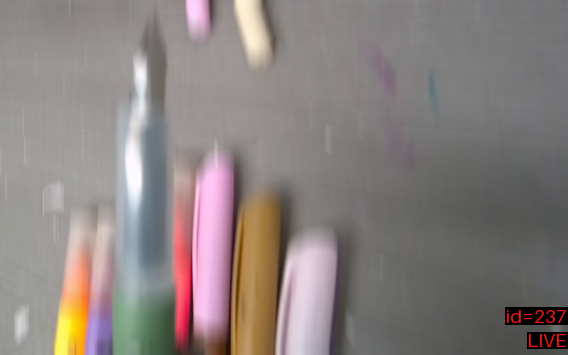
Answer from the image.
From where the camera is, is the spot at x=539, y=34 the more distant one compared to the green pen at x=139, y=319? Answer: Yes
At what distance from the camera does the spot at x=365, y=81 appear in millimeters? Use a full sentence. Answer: The spot at x=365, y=81 appears at a camera distance of 176 mm.
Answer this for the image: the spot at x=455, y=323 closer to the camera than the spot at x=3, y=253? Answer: Yes
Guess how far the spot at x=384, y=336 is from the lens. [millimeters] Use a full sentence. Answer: The spot at x=384, y=336 is at a depth of 164 mm.
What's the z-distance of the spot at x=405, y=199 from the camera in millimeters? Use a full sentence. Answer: The spot at x=405, y=199 appears at a camera distance of 167 mm.
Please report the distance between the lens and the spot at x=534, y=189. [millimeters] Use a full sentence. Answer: The spot at x=534, y=189 lies at roughly 157 mm from the camera.
